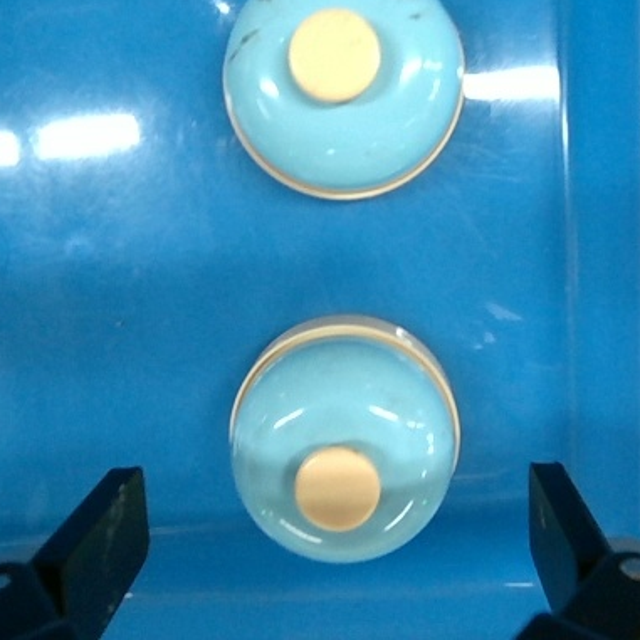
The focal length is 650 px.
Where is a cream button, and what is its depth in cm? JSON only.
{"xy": [333, 56], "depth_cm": 14.1}
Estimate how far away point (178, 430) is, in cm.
19.3
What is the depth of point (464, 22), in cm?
18.1
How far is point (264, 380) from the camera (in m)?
0.17
